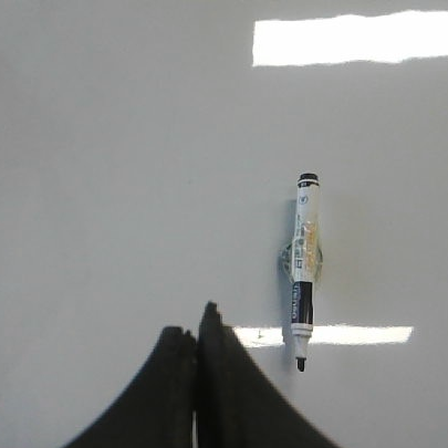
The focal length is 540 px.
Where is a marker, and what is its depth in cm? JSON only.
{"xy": [305, 259], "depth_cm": 37.2}
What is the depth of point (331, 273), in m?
0.40
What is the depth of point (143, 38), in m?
0.45
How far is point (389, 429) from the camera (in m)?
0.37
